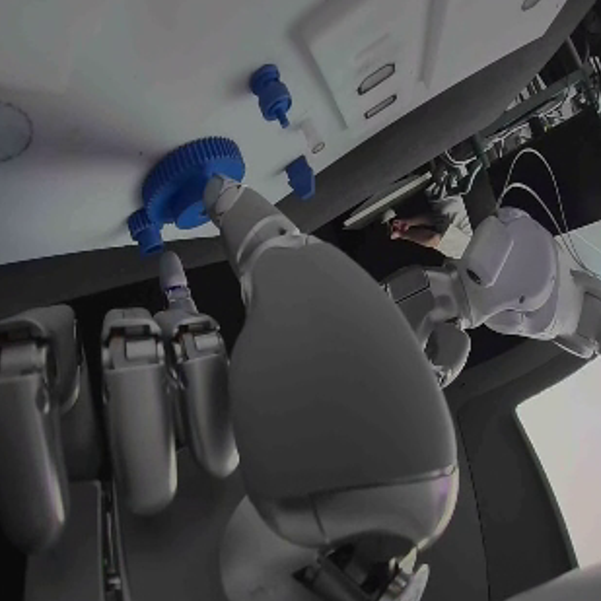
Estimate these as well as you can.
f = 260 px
Would you say the gear @ (191, 181) or the point at (224, 57) is farther from the camera?
Answer: gear @ (191, 181)
Going by depth from the camera, is the point at (181, 53) the nearer one relative to the point at (70, 267)?
Answer: Yes.
Depth estimate for the point at (35, 125), please. In centimetres, please. Leave out the unit.
Answer: 4.4
What's the z-distance of the point at (107, 255) from the camera? In centimetres, please. Leave out the unit.
Answer: 16.8
Could you estimate how far the point at (310, 20) is from the camera? In centimetres, please. Leave out the unit.
Answer: 7.5
Checking: how far is the point at (156, 139) from my camera right now? In centimetres, please. Leave out the unit.
Answer: 9.0
